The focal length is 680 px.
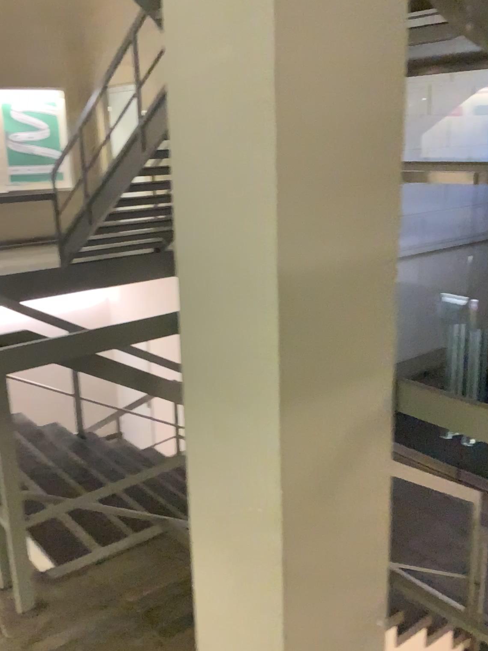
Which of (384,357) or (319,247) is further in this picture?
(384,357)

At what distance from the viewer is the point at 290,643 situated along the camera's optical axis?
160 centimetres

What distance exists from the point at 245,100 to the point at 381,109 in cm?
29

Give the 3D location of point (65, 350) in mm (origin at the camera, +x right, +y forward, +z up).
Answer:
(-562, 2151, -81)

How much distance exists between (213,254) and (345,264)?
0.29 m

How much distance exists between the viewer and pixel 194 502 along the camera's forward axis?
5.72ft

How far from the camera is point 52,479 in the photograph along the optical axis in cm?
389

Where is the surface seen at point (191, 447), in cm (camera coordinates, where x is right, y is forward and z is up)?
(-13, 171, -30)

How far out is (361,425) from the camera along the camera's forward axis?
162 cm

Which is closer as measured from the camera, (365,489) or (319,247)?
(319,247)

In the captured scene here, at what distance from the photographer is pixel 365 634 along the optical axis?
69.3 inches

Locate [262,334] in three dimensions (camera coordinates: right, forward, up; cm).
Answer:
(4, 145, -2)

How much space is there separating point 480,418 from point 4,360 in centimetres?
138

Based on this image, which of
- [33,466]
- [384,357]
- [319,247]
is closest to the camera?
[319,247]

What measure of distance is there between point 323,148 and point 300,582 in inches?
38.3

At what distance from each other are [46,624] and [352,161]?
172cm

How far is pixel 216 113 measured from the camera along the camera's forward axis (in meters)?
1.42

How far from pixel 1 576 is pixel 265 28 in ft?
6.34

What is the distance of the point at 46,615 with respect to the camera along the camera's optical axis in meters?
2.22

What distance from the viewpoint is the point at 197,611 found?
182 centimetres

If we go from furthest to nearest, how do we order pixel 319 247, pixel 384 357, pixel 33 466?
pixel 33 466 → pixel 384 357 → pixel 319 247

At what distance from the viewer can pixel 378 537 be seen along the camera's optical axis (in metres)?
1.74

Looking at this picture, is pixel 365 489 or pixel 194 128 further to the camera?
pixel 365 489
